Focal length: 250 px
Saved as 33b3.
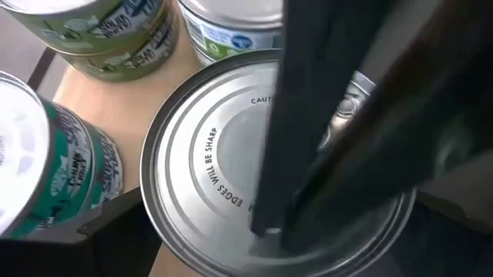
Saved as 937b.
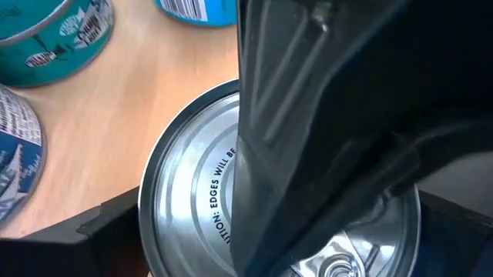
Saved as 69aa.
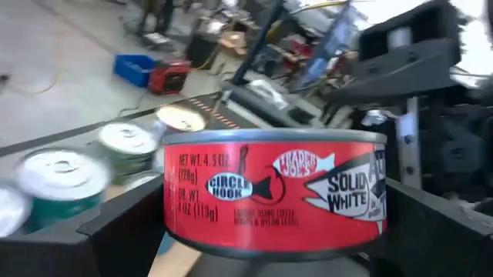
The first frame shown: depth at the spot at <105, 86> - 0.177 m
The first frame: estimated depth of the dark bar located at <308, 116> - 0.045 m
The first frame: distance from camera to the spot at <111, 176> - 0.144 m
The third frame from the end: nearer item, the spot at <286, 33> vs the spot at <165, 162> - the spot at <286, 33>
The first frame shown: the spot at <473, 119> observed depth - 0.037 m
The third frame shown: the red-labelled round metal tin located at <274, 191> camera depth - 0.068 m
